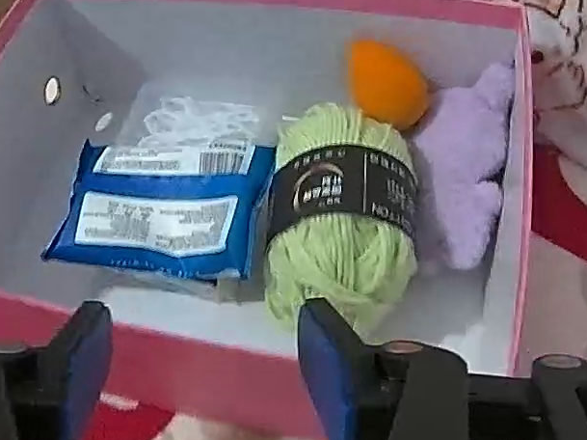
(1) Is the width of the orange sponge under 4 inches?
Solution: Yep
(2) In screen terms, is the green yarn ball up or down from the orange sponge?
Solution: Down
